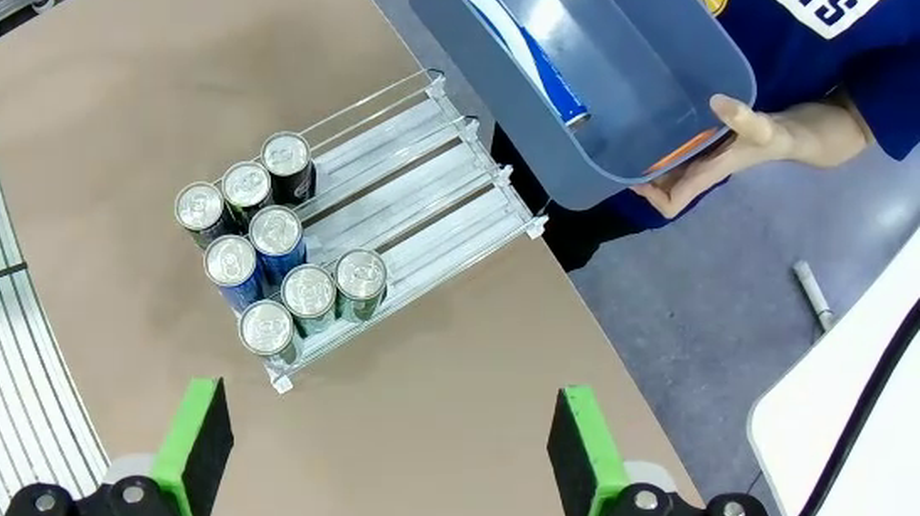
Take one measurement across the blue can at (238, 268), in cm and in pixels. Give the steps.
Real size ≈ 4.8 cm
Edges: (215, 284), (256, 257)
Size in pixels = √((256 − 215)² + (284 − 257)²) = 49 px
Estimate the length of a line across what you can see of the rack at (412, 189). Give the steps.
Real size ≈ 25.9 cm
Edges: (303, 131), (409, 301)
Size in pixels = √((409 − 303)² + (301 − 131)²) = 200 px
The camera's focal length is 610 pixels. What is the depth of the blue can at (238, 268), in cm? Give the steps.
Distance from the camera = focal length × real size ÷ size in pixels = 610 × 4.8 ÷ 49 = 59.8 cm
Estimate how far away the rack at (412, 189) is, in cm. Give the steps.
Distance from the camera = focal length × real size ÷ size in pixels = 610 × 25.9 ÷ 200 = 79.0 cm
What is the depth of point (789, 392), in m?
0.71
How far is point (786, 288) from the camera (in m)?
1.72
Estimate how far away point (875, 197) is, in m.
1.85
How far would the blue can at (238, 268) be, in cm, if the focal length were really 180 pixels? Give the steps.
Distance from the camera = focal length × real size ÷ size in pixels = 180 × 4.8 ÷ 49 = 17.6 cm
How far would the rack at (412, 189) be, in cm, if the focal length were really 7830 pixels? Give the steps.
Distance from the camera = focal length × real size ÷ size in pixels = 7830 × 25.9 ÷ 200 = 1014.0 cm
